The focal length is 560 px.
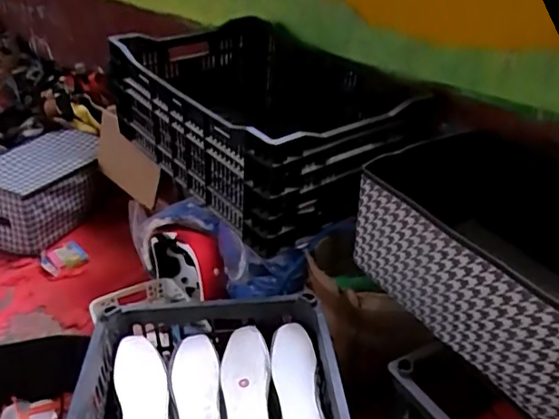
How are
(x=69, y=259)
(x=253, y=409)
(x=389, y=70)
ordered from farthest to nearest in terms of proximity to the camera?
(x=69, y=259) → (x=389, y=70) → (x=253, y=409)

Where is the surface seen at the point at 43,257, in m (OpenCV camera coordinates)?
(-0.638, 0.129, 1.500)

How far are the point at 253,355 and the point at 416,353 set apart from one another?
24.0 centimetres

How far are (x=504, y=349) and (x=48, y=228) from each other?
1.31 metres

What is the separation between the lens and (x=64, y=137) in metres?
1.76

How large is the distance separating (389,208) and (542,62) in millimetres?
383

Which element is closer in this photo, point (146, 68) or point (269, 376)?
point (269, 376)

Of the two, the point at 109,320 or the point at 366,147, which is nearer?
the point at 109,320

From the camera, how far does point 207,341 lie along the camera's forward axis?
0.86 m

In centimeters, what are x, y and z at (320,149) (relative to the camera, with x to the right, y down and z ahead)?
(6.8, -10.0, 91.7)

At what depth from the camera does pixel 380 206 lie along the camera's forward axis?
31.59 inches

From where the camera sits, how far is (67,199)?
1.59 meters

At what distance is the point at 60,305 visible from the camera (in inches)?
51.35

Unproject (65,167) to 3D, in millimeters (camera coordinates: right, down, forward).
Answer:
(-647, -128, 1682)

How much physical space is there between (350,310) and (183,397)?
0.952ft

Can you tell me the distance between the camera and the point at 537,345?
623mm

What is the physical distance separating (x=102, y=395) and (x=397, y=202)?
504mm

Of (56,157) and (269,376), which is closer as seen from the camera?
(269,376)

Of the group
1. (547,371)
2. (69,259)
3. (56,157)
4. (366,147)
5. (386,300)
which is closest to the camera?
(547,371)

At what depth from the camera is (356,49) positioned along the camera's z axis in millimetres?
1147

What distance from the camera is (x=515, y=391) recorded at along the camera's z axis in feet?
2.21

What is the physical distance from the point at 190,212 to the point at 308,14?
48.5cm

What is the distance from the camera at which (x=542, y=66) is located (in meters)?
0.92
